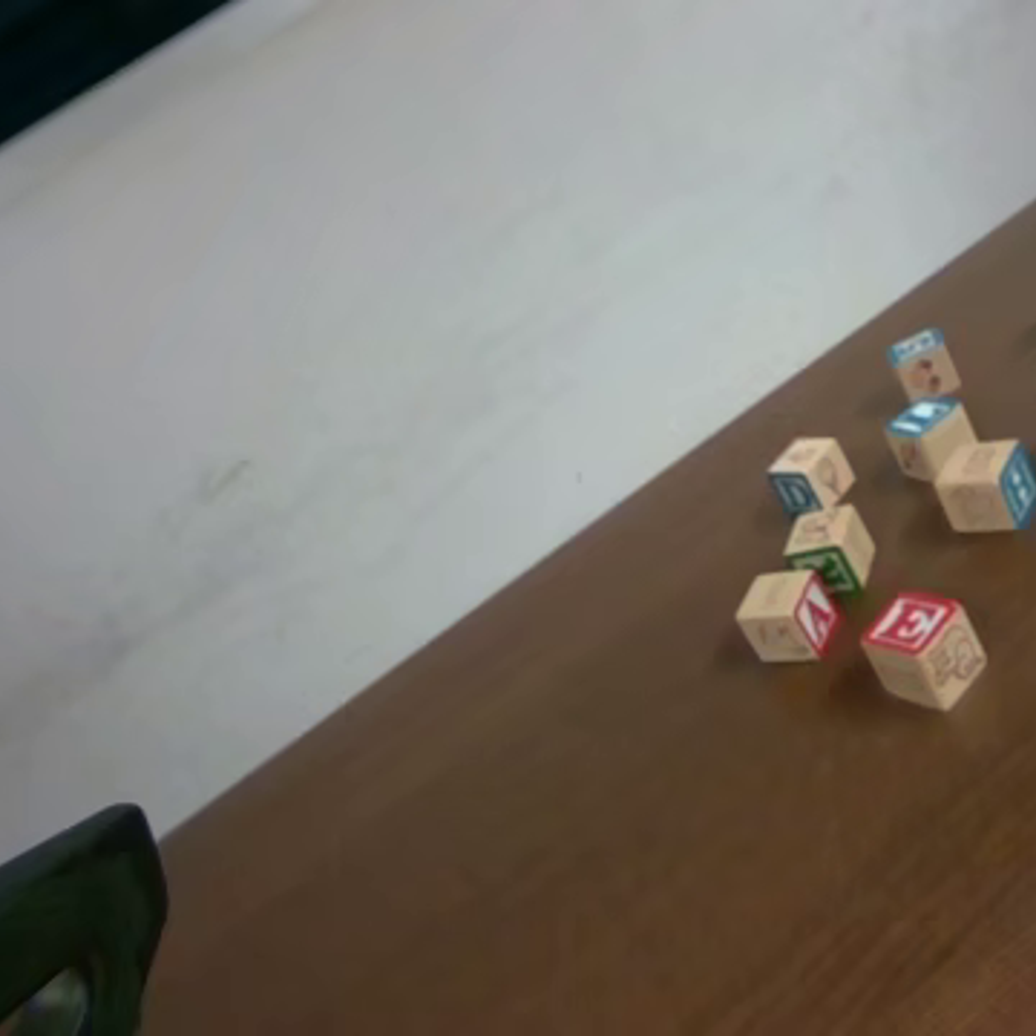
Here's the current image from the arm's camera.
Ignore everything else; how wide is the red-faced cube located at <925, 651>? No need to be exact. Don't use digits.
Answer:
Four centimetres
Of the two, the red-faced cube located at <925, 651> and the butterfly cube located at <988, 490>, which one is farther back?
Answer:
The butterfly cube
